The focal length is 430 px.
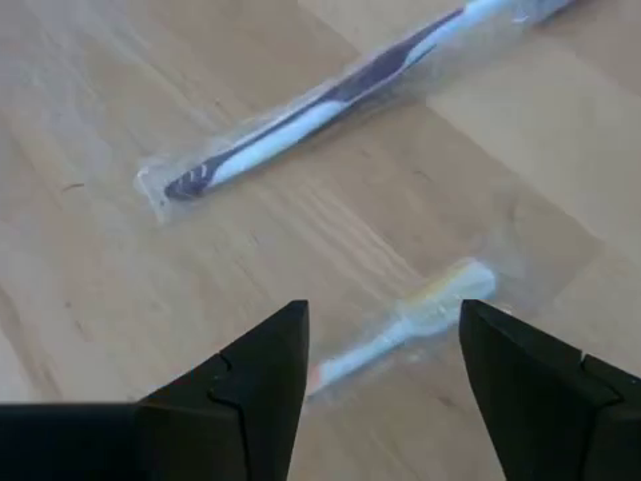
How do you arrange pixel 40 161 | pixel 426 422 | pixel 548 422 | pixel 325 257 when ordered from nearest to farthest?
pixel 548 422
pixel 426 422
pixel 325 257
pixel 40 161

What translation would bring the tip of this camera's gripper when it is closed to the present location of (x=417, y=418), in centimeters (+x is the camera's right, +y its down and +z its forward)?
(1.6, 4.0, 3.1)

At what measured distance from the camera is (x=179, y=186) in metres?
0.18

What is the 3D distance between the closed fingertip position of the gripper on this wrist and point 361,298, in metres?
0.04

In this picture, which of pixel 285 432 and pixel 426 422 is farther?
pixel 426 422

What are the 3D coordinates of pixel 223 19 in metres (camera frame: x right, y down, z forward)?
(-0.044, -0.101, 0.198)

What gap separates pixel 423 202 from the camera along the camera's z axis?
0.501ft

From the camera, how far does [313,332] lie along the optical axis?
156 millimetres

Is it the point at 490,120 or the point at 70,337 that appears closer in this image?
the point at 490,120

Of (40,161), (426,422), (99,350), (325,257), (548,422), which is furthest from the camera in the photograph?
(40,161)

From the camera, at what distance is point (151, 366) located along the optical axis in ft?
0.57

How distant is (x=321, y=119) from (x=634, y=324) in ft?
0.41

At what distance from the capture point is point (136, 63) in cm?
20.8

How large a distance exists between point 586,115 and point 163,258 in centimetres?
16.8

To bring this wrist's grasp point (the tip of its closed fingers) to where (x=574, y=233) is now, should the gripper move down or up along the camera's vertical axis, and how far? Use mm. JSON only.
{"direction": "up", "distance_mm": 21}

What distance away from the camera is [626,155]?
13.5 centimetres

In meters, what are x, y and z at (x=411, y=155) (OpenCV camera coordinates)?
(0.034, -0.031, 0.157)

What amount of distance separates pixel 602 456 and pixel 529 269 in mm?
91

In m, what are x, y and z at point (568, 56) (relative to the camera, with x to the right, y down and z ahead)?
(0.088, -0.065, 0.147)

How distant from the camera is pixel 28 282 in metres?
0.20

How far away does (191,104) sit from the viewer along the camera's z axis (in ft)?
0.63

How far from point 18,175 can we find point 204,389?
0.21 meters

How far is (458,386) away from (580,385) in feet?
0.27

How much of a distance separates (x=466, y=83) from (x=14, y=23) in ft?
0.80

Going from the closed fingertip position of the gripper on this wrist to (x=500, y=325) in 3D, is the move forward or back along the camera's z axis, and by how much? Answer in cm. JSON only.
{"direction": "back", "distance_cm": 2.3}

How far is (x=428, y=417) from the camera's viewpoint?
0.14 metres

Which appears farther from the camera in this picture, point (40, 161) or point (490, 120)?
point (40, 161)
